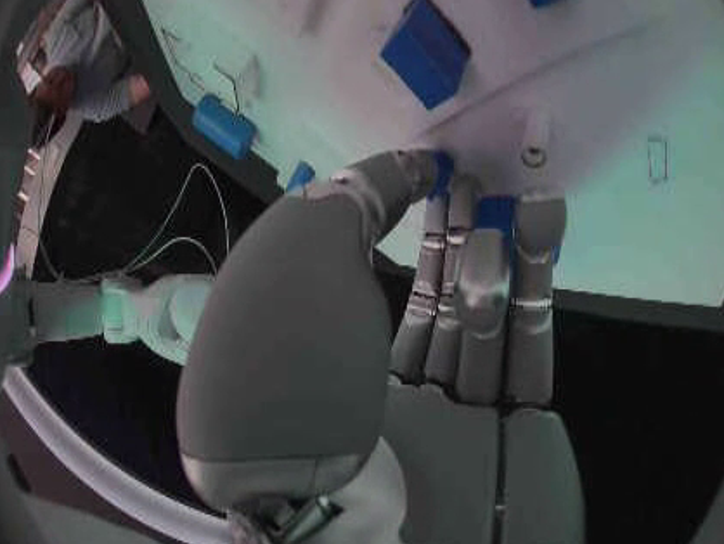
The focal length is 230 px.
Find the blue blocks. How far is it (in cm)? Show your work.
Position in the image: (426, 51)
Opposite edges: (399, 20), (460, 89)
Span in the image = √((460 − 399)² + (89 − 20)²) = 92 px
Actual span ≈ 2.2 cm
Distance = focal length × actual span ÷ span in the image = 230 × 2.2 ÷ 92 = 5.5 cm
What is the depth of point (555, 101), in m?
0.06
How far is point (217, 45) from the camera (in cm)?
10.4
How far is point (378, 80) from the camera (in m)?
0.09
